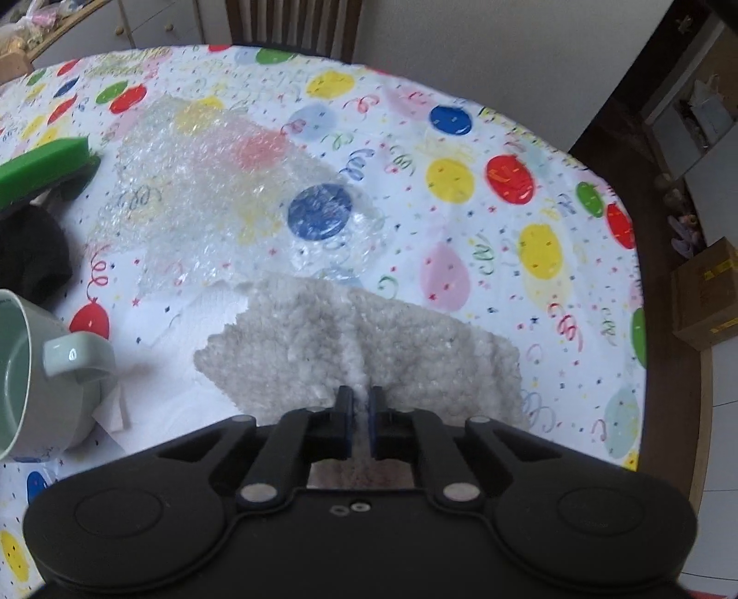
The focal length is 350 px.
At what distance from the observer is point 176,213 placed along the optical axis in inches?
7.76

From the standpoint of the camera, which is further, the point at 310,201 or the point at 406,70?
the point at 406,70

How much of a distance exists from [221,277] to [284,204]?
0.061 m

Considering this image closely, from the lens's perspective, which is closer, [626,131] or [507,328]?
[507,328]

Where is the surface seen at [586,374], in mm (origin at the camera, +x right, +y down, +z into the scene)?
(149, 41, 192)

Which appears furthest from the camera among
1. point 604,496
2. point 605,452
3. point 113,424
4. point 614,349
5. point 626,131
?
point 626,131

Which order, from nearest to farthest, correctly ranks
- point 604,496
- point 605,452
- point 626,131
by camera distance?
point 604,496 < point 605,452 < point 626,131

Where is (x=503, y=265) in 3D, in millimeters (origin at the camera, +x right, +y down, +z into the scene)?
(92, -31, 209)

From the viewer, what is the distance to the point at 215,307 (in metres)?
0.181

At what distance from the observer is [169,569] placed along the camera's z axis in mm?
35

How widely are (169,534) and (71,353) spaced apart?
0.365ft

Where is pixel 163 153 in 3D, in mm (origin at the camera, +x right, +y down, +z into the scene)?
(-153, -124, 211)

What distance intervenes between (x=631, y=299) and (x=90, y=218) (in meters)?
0.428

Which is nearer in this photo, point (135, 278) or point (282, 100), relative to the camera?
point (135, 278)

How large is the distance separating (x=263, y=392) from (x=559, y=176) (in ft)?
0.923

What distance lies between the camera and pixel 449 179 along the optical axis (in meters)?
0.225

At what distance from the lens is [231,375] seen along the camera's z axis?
0.155m

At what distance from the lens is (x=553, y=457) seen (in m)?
0.071

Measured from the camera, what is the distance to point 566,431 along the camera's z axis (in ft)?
0.587

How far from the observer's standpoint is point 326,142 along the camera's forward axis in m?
0.225

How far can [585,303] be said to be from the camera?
0.681 ft

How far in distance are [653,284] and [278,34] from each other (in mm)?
1760

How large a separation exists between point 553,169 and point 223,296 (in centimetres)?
27.8
